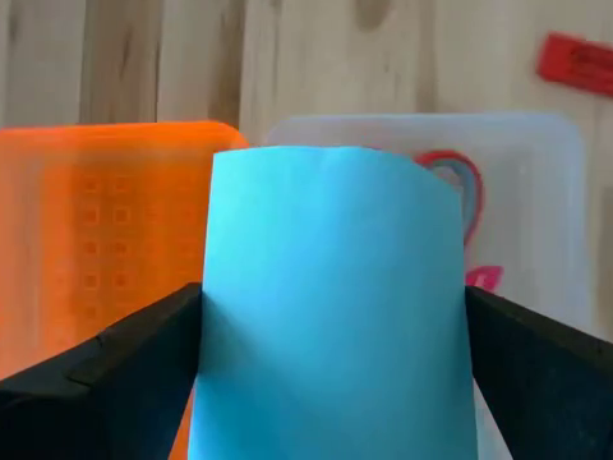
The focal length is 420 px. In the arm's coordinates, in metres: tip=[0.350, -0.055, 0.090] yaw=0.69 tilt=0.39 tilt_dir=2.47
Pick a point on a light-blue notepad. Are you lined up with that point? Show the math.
Light-blue notepad: at (331, 300)
Going straight down, the gripper lands at: (341, 305)
Error right in the picture ≈ -0.003 m
Error up in the picture ≈ 0.005 m
Picture right, in the arm's axes = (cos(yaw), sin(yaw)) = (cos(0.69), sin(0.69)) = (0.771, 0.637)
Picture up, in the arm's axes = (-sin(yaw), cos(yaw)) = (-0.637, 0.771)
Move = error right × picture right + error up × picture up = -0.003 × (0.771, 0.637) + 0.005 × (-0.637, 0.771) = (-0.005, 0.002) m
New position = tip + move = (0.350, -0.055) + (-0.005, 0.002) = (0.345, -0.053) m
Distance to move = √((-0.005)² + 0.002²) = 0.005 m
Lined up (within 0.02 m)? 0.005 < 0.02, so yes
